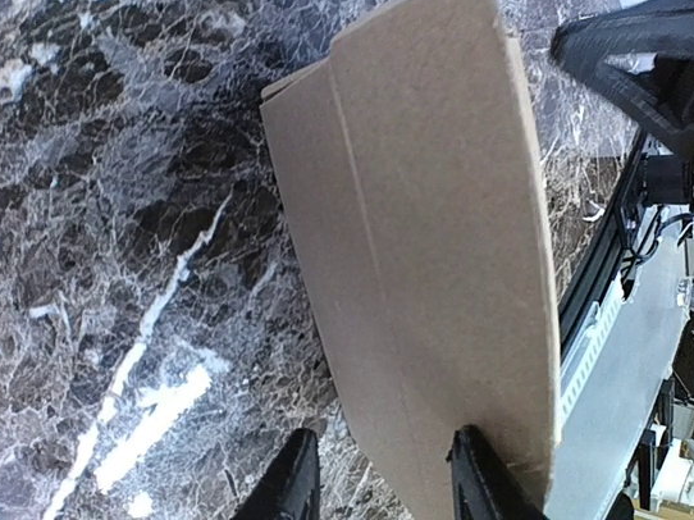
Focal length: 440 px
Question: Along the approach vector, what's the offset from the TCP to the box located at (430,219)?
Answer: 15 millimetres

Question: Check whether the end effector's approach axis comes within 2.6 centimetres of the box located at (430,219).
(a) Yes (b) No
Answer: (b)

